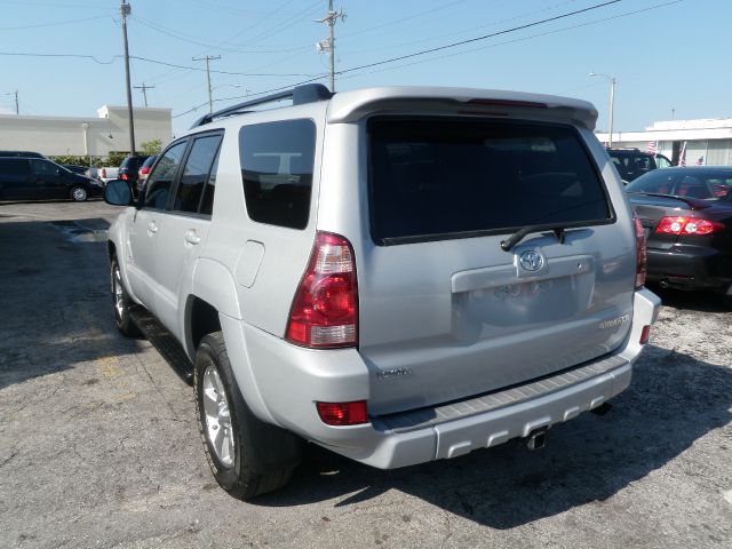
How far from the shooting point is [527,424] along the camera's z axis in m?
2.71

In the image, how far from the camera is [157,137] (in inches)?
2279

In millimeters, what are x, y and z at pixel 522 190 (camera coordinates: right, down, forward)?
(736, -396, 2959)

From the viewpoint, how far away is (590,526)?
9.62 feet

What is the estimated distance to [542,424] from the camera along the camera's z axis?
2756 mm

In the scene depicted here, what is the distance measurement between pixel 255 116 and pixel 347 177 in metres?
1.01

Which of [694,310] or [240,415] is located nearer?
[240,415]

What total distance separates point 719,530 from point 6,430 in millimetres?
4041

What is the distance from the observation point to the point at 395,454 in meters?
2.42

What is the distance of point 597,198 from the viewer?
3.25 m

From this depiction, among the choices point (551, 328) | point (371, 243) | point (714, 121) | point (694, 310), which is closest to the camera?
point (371, 243)

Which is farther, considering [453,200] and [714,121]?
[714,121]

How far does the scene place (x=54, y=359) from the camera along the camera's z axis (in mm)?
5230

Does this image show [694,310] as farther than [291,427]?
Yes

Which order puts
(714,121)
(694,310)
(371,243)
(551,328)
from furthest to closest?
1. (714,121)
2. (694,310)
3. (551,328)
4. (371,243)

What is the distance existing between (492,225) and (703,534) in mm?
1727

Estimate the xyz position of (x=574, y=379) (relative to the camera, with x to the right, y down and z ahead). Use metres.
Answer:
(0.99, 0.49, 2.97)

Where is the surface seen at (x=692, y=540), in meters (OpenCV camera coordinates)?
(1.48, 1.20, 2.84)

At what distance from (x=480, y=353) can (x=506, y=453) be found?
1.22 m

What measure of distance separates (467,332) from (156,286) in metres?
2.54

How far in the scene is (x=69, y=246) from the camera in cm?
1187

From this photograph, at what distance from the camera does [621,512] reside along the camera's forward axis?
3.05 m

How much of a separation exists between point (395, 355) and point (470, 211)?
29.1 inches
